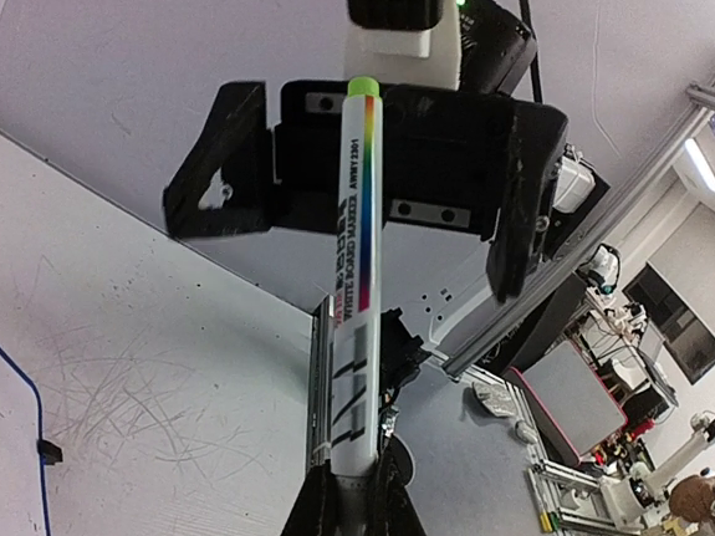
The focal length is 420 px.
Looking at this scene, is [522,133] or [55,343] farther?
[55,343]

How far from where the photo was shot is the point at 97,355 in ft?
1.314

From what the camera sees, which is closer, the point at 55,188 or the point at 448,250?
the point at 55,188

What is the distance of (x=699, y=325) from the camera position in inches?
139.40

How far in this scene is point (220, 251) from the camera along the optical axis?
66.1 centimetres

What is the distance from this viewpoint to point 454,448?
26.48 inches

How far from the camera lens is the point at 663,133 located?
1.916ft

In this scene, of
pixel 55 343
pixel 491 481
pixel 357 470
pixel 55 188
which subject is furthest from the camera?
pixel 491 481

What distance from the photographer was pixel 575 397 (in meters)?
1.408

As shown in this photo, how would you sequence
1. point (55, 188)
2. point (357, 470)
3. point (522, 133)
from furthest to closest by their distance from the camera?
point (55, 188) → point (522, 133) → point (357, 470)

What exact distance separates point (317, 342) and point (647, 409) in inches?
138.34

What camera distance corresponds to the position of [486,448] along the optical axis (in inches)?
28.64

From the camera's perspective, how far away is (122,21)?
1.546 feet

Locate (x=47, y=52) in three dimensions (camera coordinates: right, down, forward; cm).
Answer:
(-47.9, -33.1, 47.4)

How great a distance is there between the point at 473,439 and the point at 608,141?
22.71 inches

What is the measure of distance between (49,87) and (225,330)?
482mm

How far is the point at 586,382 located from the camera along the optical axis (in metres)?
1.408

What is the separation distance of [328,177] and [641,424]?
3986 millimetres

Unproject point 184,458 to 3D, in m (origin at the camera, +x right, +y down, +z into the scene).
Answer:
(-0.179, 0.198, 0.385)

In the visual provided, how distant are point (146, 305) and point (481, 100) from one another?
0.489 metres

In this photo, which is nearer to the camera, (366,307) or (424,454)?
(366,307)

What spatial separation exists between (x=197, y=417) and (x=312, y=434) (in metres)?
0.159

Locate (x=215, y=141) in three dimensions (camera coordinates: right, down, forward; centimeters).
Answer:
(-4.8, -4.3, 13.3)
